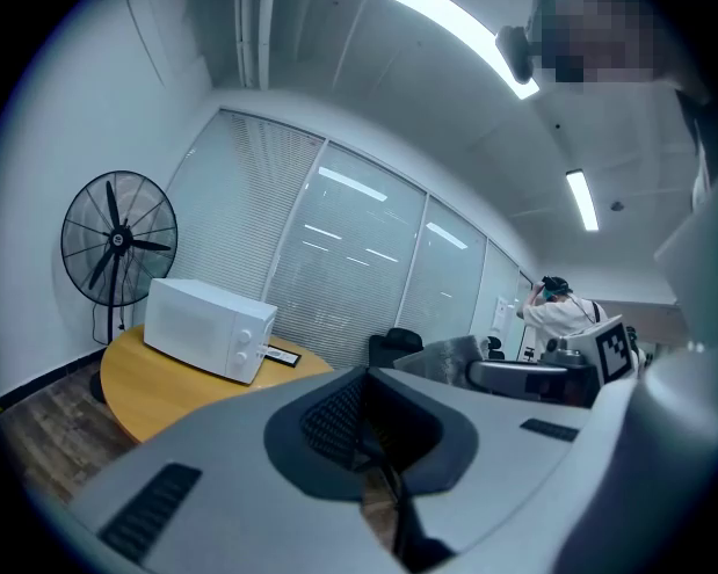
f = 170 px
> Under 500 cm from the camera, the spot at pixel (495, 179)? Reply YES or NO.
YES
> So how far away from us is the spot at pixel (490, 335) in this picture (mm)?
Roughly 2057 mm from the viewpoint.
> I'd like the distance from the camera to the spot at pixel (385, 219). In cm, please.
146.0 cm, roughly.
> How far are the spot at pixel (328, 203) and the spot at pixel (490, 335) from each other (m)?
They're about 2.576 m apart.
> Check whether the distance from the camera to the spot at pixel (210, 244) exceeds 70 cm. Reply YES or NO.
YES
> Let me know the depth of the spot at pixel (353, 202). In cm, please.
Roughly 135.8 cm from the viewpoint.
